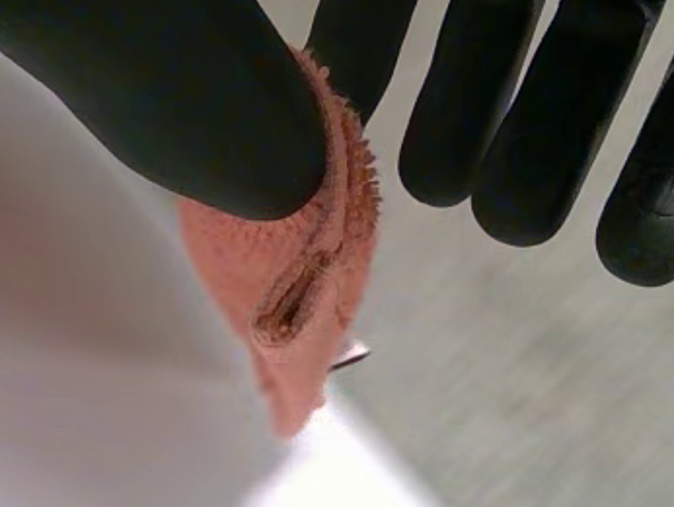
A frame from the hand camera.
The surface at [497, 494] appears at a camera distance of 615 mm.
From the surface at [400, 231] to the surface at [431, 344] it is 95 mm.
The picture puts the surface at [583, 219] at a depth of 565 mm.
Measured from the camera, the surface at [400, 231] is 620 mm away.
